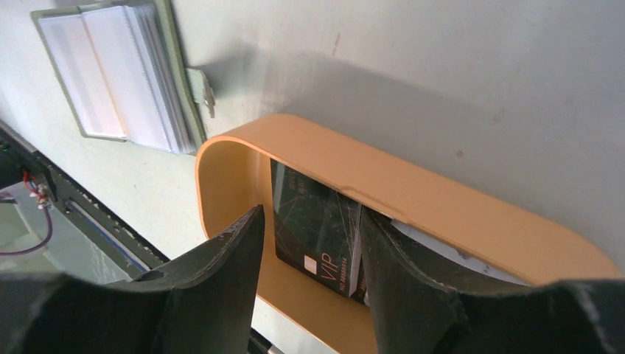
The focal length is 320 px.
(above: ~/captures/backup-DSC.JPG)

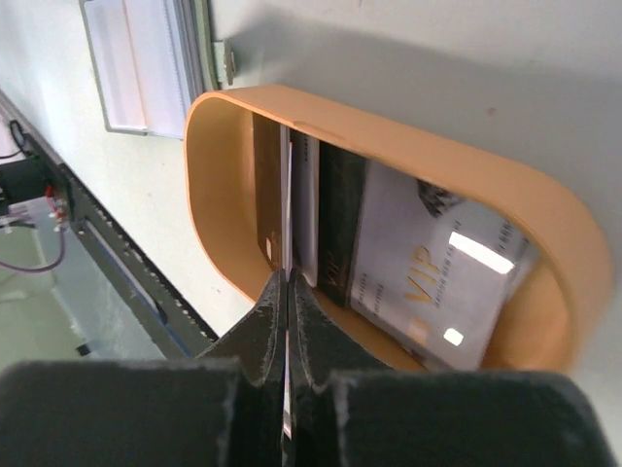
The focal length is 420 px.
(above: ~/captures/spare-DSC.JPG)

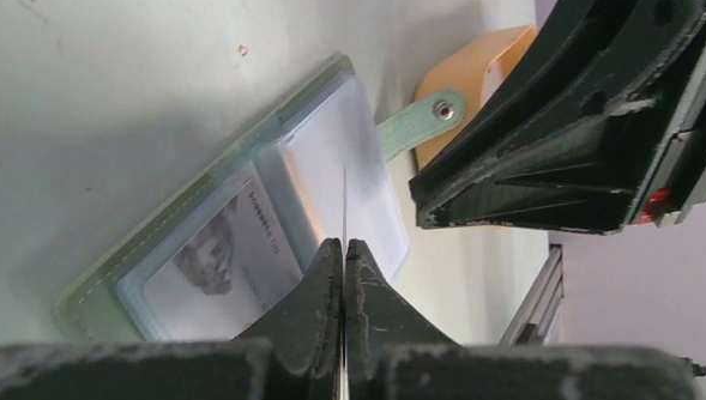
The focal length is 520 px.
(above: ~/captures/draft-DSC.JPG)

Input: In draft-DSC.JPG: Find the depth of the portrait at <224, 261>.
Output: approx. 15.5 cm
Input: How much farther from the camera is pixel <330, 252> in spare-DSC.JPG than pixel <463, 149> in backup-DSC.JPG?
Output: 7.5 cm
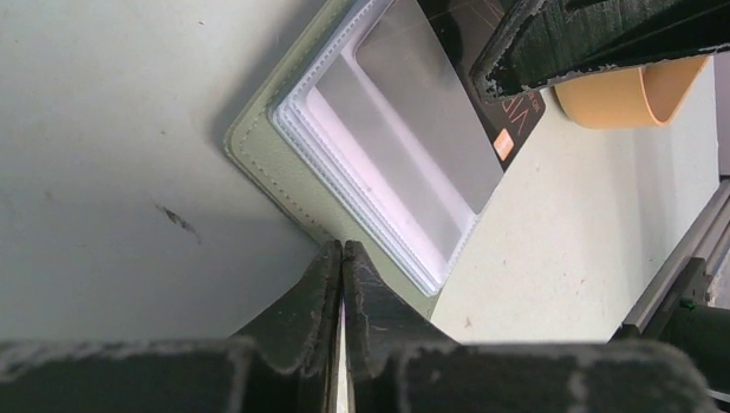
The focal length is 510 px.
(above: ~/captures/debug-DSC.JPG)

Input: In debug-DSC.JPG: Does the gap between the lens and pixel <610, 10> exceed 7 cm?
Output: yes
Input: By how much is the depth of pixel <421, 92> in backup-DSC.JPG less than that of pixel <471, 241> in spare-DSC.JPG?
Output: 2.3 cm
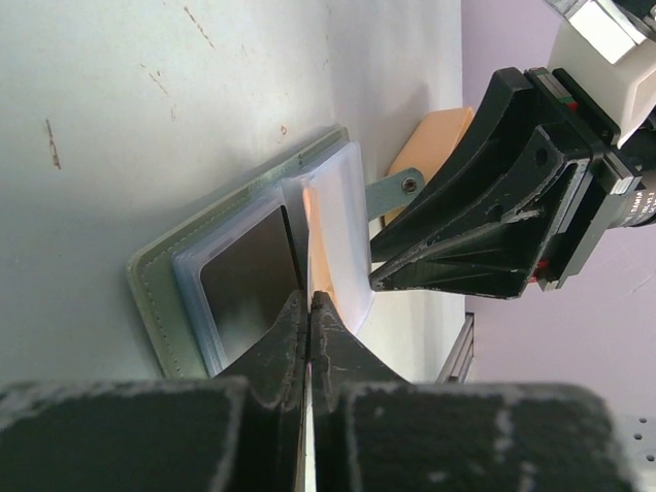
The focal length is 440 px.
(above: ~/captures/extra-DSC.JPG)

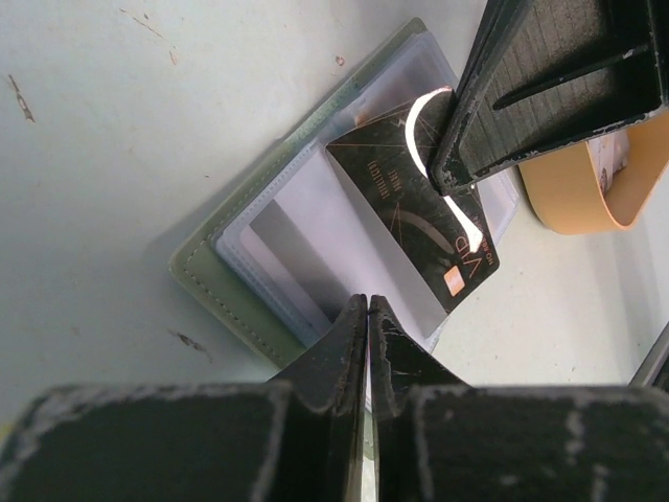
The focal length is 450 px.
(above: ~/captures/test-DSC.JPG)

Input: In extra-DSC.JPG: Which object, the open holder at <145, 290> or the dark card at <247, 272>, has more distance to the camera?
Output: the dark card
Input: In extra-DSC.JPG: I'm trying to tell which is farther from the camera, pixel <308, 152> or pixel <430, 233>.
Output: pixel <430, 233>
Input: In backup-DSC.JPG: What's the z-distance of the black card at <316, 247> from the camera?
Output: approx. 17.1 cm
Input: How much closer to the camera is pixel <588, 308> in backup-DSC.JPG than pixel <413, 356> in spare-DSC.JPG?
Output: 15.4 cm
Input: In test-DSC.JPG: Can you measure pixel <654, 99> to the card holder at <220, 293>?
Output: approx. 15.4 cm
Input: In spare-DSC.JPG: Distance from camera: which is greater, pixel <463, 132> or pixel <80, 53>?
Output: pixel <80, 53>
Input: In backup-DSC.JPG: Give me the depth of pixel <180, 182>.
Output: approx. 27.0 cm
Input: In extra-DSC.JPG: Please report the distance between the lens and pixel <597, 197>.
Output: approx. 18.8 cm
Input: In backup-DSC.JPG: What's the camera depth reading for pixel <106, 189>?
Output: approx. 38.7 cm
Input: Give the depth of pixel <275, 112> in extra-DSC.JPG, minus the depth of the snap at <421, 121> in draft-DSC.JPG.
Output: -8.2 cm
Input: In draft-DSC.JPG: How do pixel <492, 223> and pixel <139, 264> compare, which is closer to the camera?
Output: pixel <139, 264>
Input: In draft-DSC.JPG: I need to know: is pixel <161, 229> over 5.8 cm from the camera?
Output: yes
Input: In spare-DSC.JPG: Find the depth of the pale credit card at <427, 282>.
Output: approx. 16.8 cm
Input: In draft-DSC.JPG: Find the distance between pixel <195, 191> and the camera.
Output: approx. 15.4 cm
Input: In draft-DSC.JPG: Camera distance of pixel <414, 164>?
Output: approx. 29.9 cm
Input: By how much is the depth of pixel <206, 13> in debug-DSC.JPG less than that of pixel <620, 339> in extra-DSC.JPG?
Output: 54.6 cm
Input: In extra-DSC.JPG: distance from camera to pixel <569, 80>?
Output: approx. 19.7 cm
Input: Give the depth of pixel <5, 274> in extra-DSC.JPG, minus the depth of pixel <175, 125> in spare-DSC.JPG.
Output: -18.9 cm
